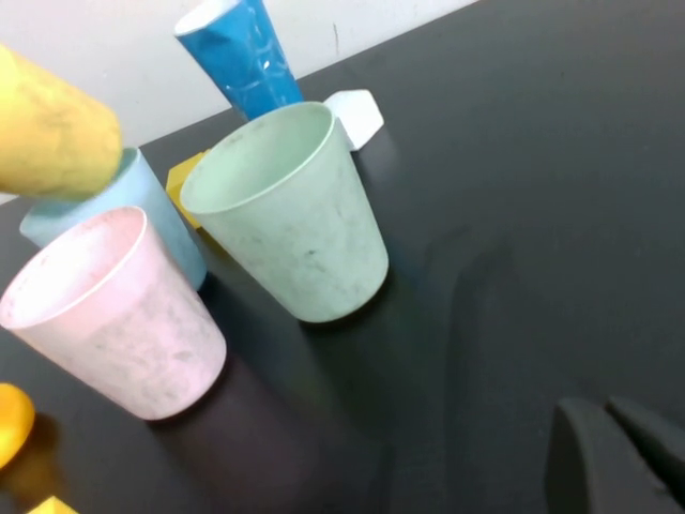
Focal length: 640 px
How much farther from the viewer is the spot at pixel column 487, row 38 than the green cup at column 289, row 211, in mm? 190 mm.
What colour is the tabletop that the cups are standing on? Black or very dark grey
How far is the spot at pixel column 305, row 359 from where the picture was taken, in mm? 294 mm.
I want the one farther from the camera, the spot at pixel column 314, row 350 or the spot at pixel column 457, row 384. The spot at pixel column 314, row 350.
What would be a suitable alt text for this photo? Several colourful cups and a few small objects sit on a dark surface beside a pale wall, seen at a tilt.
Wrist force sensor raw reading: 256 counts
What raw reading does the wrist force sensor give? The wrist force sensor reads 256 counts.
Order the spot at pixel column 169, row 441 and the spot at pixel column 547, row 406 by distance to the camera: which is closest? The spot at pixel column 547, row 406.
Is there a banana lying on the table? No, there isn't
